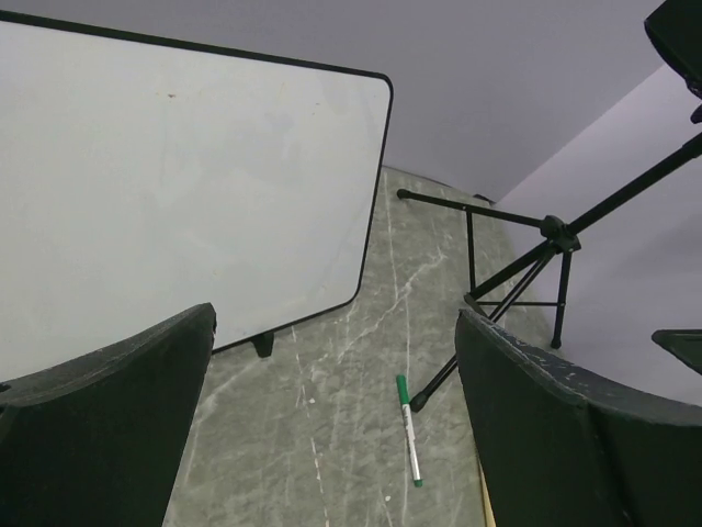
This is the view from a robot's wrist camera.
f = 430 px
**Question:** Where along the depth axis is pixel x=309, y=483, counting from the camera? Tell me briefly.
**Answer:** About 0.462 m from the camera.

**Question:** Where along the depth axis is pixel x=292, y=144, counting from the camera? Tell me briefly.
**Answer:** About 0.428 m from the camera.

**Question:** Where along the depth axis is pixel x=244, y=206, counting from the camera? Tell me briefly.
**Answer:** About 0.418 m from the camera.

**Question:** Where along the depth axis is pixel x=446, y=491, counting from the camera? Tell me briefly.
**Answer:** About 0.548 m from the camera.

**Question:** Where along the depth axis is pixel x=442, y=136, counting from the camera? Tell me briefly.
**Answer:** About 0.877 m from the camera.

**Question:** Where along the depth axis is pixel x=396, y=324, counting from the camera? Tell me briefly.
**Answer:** About 0.662 m from the camera.

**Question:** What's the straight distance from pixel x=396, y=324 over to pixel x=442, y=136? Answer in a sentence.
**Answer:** That's roughly 0.431 m.

